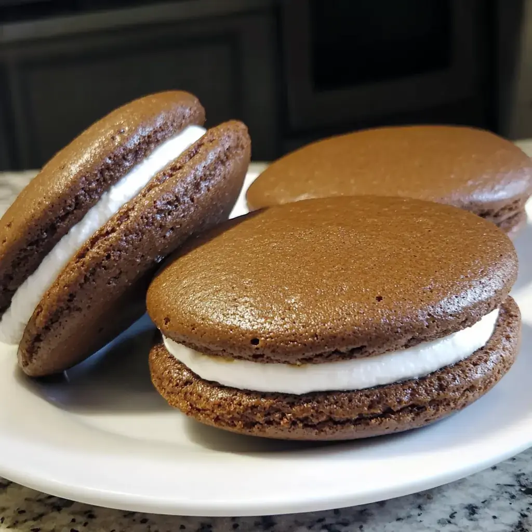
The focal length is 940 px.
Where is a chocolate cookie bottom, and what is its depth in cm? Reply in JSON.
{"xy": [341, 406], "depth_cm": 21.0}
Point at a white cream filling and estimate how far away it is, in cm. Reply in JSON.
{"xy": [338, 370], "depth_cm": 21.0}
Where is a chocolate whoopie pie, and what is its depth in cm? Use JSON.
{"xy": [335, 318], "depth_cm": 20.6}
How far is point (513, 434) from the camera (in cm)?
20.2
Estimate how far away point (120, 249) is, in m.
0.229
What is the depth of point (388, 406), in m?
0.210
